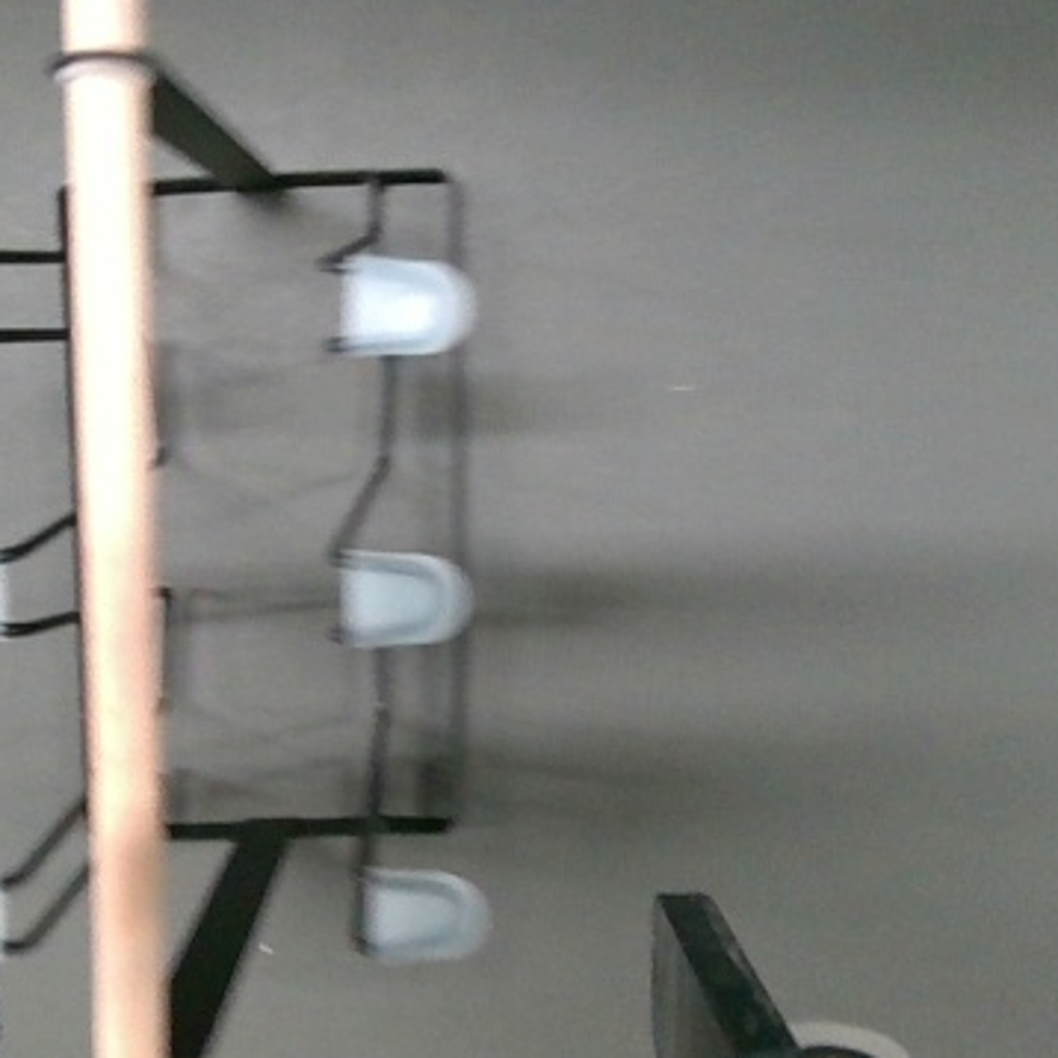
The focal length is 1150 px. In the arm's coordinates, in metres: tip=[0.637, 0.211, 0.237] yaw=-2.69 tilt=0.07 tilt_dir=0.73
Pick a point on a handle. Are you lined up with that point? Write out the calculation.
Handle: at (119, 589)
Where the gripper would land: (414, 645)
Error right in the image: about -0.048 m
Error up in the image: about 0.046 m
Image right, in the arm's axes = (cos(yaw), sin(yaw)) = (cos(-2.69), sin(-2.69)) = (-0.900, -0.436)
Image up, in the arm's axes = (-sin(yaw), cos(yaw)) = (0.436, -0.900)
Move = error right * image right + error up * image up = -0.048 * (-0.900, -0.436) + 0.046 * (0.436, -0.900) = (0.063, -0.020) m
Target = tip + move = (0.637, 0.211) + (0.063, -0.020) = (0.700, 0.191) m
Distance to move = sqrt(0.063^2 + (-0.020)^2) = 0.066 m
Lined up (within 0.02 m)? 0.066 >= 0.02, so no
